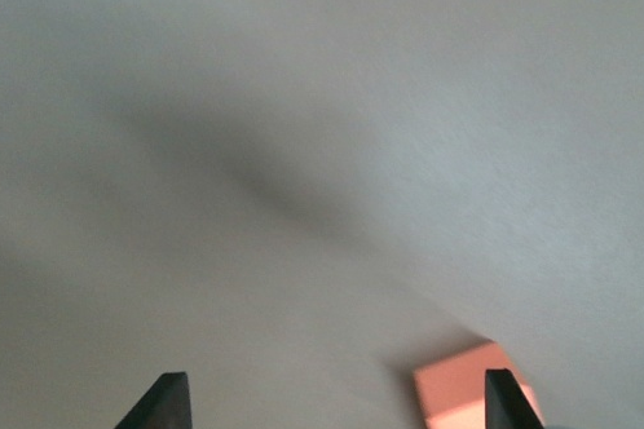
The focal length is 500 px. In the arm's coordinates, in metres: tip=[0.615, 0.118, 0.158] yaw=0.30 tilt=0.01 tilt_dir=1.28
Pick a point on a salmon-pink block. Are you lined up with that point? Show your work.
Salmon-pink block: pixel (466, 414)
Spot straight below the gripper: (351, 260)
Offset right in the picture ~ 0.063 m
Offset up in the picture ~ -0.073 m
Picture right, in the arm's axes = (cos(yaw), sin(yaw)) = (cos(0.30), sin(0.30)) = (0.955, 0.296)
Picture up, in the arm's axes = (-sin(yaw), cos(yaw)) = (-0.296, 0.955)
Move = offset right * picture right + offset up * picture up = 0.063 * (0.955, 0.296) + (-0.073) * (-0.296, 0.955) = (0.082, -0.051) m
Target = tip + move = (0.615, 0.118) + (0.082, -0.051) = (0.697, 0.067) m
Distance to move = sqrt(0.082**2 + (-0.051)**2) = 0.097 m
Lined up (within 0.02 m)? 0.097 >= 0.02, so no
